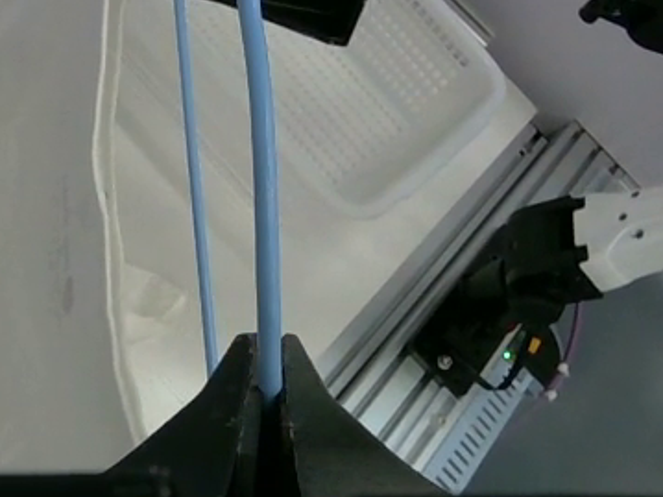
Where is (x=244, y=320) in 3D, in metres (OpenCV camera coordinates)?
(-0.073, 0.060, 0.596)

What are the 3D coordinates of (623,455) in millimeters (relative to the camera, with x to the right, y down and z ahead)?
(284, 203, 730)

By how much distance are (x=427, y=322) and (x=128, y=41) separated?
37.6cm

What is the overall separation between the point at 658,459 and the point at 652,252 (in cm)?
30.3

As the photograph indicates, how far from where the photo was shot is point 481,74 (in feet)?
2.320

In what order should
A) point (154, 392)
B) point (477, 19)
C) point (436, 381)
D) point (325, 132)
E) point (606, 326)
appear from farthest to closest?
point (477, 19) → point (606, 326) → point (325, 132) → point (436, 381) → point (154, 392)

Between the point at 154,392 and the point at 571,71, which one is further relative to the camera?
the point at 571,71

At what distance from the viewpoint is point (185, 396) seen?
0.547 meters

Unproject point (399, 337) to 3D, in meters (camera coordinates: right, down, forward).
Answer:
(0.060, 0.081, 0.662)

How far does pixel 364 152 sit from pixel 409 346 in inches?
7.82

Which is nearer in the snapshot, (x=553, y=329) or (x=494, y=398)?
(x=494, y=398)

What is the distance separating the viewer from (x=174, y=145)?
2.063 ft

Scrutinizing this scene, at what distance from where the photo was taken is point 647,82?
0.819 metres

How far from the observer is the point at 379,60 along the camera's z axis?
0.761 meters

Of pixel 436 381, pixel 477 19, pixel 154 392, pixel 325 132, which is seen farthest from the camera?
pixel 477 19

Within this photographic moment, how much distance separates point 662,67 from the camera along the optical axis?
80.1 centimetres

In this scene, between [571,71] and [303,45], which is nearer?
[303,45]

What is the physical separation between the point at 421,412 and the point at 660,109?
1.486 feet

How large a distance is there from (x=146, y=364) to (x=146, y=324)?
3.2cm

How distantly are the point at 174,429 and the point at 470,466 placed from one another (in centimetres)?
58.8

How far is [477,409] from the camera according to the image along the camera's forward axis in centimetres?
66.7

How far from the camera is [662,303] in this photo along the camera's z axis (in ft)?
2.772

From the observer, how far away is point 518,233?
62.0cm
